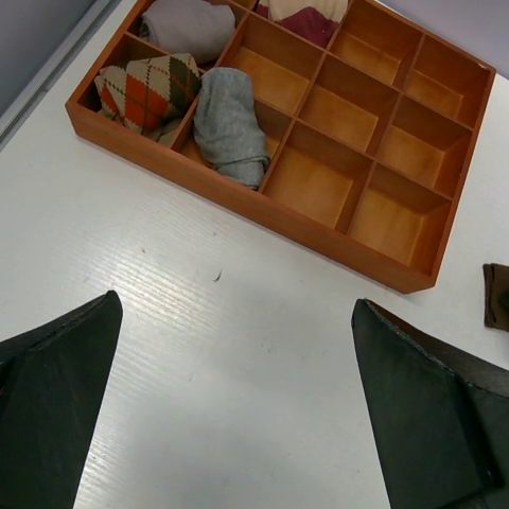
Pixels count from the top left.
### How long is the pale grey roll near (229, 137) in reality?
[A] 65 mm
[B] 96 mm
[B] 96 mm

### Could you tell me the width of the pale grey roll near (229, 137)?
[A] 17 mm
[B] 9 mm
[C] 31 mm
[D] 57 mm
[D] 57 mm

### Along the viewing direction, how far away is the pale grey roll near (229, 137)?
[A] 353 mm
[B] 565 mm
[A] 353 mm

